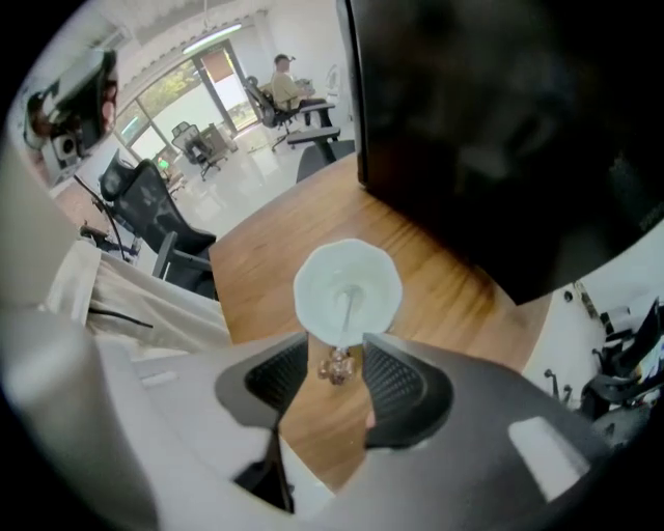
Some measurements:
Relative to the point at (338, 270), the point at (263, 232) is further back by 143 millimeters.
Relative to the camera, the point at (243, 141) sits at a depth of 2893 millimeters.
Between the point at (238, 130) and the white cup seen at (302, 286), the one lying at greater depth is the point at (238, 130).
The distance from the camera to the point at (383, 267) is 154 millimeters.
Looking through the camera, the point at (285, 248) is about 289 millimeters away.
The distance between the lens and the point at (214, 169) is 2548 millimeters.
In the real scene, the point at (383, 267) and the white cup seen at (302, 286) are separated by 86 millimeters, point to point.
Measured point to point, the point at (285, 248) and the point at (263, 232) are 78 millimeters apart.
